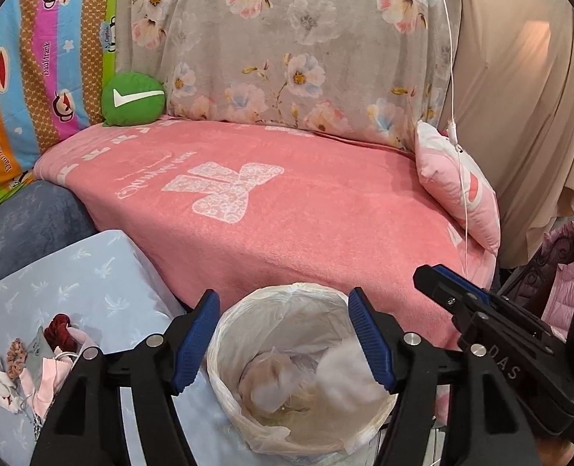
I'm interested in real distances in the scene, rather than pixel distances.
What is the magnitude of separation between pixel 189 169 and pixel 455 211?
0.720 m

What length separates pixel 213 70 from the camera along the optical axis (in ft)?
2.715

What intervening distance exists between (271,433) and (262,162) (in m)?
0.609

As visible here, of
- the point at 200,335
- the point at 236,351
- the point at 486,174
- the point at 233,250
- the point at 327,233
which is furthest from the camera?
the point at 486,174

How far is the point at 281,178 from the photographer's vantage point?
1.900ft

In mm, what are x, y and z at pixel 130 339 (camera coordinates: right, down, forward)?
(-216, 149, 261)

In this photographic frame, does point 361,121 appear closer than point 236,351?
No

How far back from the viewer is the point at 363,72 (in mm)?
690

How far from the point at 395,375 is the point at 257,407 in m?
0.381

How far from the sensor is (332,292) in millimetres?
359

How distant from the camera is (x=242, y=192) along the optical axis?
0.513 meters

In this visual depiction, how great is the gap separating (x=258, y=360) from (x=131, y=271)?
0.927 feet

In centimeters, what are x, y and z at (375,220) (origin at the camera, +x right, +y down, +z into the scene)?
(18.7, -2.7, 48.7)

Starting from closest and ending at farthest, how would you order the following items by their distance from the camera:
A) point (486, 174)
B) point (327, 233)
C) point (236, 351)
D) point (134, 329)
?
point (134, 329)
point (236, 351)
point (327, 233)
point (486, 174)

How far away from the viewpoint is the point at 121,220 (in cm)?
46.6

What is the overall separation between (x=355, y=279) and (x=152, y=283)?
0.342 meters

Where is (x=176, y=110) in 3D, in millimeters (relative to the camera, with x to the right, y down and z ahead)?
(-555, -613, 1011)

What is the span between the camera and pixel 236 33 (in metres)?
0.698

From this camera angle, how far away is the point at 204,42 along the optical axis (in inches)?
29.14

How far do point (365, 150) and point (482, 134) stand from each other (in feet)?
1.607

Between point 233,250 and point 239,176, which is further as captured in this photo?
point 239,176

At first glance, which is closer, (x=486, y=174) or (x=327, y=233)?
(x=327, y=233)

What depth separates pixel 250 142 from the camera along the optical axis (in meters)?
0.760
